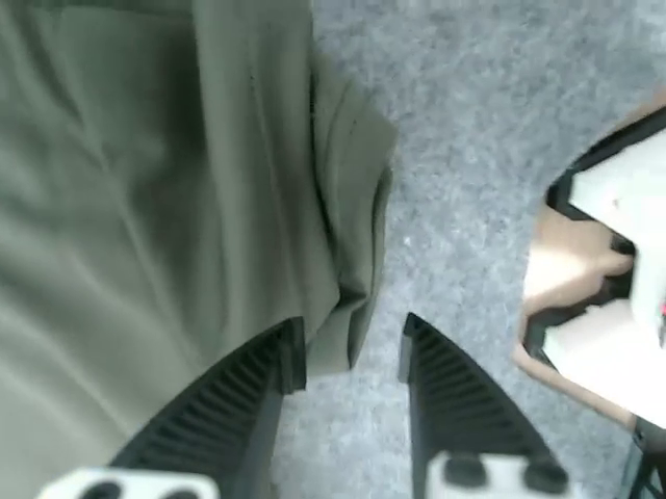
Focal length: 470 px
Going straight from pixel x=61, y=382 to the olive-green shirt at x=126, y=208 covers 7.0 centimetres.
The distance from the camera to the olive-green shirt at x=126, y=208 is 14.3 centimetres.
A string stretched from pixel x=532, y=400 to pixel x=616, y=145 would measure 9.8 centimetres.
Depth-wise, of pixel x=532, y=400 and pixel x=364, y=189, the nearer is pixel x=364, y=189.
Along the camera's viewing axis, pixel x=61, y=382 is 16.5 centimetres out.
The depth of pixel x=657, y=133 is 14.4 centimetres.
From the viewpoint of this photo, pixel x=616, y=145 is 14.6 centimetres away.
